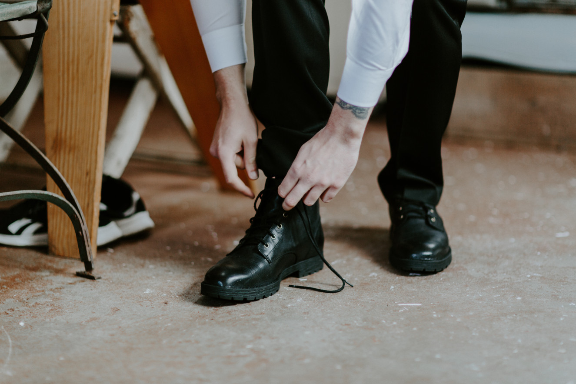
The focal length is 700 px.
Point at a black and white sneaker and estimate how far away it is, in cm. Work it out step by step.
Location: (124, 207)
Edge pixels: (102, 178), (143, 230)
Size in pixels = √((143 - 102)² + (230 - 178)²) = 66 px
Actual size ≈ 14.2 cm
Distance from the camera = focal length · actual size / size in pixels = 700 · 14.2 / 66 = 150.6 cm
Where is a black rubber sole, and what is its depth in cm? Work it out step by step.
Location: (265, 289)
Edge pixels: (202, 294), (323, 265)
Size in pixels = √((323 - 202)² + (294 - 265)²) = 124 px
Actual size ≈ 21.1 cm
Distance from the camera = focal length · actual size / size in pixels = 700 · 21.1 / 124 = 119.1 cm
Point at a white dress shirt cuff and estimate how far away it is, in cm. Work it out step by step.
Location: (362, 84)
Edge pixels: (338, 89), (391, 75)
Size in pixels = √((391 - 338)² + (89 - 75)²) = 55 px
Actual size ≈ 8.7 cm
Distance from the camera = focal length · actual size / size in pixels = 700 · 8.7 / 55 = 110.7 cm
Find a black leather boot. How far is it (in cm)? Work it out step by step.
Location: (269, 251)
Edge pixels: (213, 297), (318, 205)
Size in pixels = √((318 - 213)² + (297 - 205)²) = 140 px
Actual size ≈ 24.3 cm
Distance from the camera = focal length · actual size / size in pixels = 700 · 24.3 / 140 = 121.5 cm
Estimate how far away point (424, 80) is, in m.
1.33
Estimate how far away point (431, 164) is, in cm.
138.9
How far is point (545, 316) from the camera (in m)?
1.15
